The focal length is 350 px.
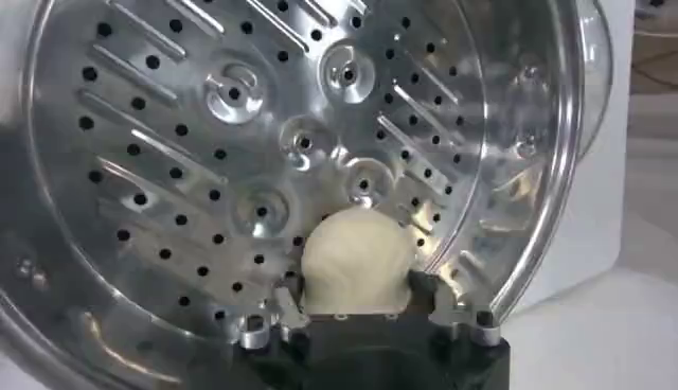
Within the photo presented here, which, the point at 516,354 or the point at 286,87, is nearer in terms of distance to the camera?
the point at 286,87

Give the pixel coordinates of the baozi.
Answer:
(355,260)

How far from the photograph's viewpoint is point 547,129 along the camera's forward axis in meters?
0.211

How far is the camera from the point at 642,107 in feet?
3.504

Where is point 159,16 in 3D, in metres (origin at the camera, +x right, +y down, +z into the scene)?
(-0.089, -0.089, 0.166)

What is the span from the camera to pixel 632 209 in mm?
772

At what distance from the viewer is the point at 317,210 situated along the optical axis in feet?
0.713

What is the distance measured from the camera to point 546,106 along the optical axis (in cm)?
20.9

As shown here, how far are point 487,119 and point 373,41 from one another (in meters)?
0.097

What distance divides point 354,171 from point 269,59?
0.269ft

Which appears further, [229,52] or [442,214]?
[442,214]

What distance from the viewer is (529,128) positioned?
221mm

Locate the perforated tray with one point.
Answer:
(213,160)

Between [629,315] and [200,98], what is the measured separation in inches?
25.02

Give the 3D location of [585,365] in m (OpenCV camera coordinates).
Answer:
(0.316, 0.214, 0.442)

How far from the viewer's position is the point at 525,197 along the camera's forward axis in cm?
22.2

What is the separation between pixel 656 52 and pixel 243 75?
1491mm

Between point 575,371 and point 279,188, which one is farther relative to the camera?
point 575,371

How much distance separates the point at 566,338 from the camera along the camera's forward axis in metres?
0.487
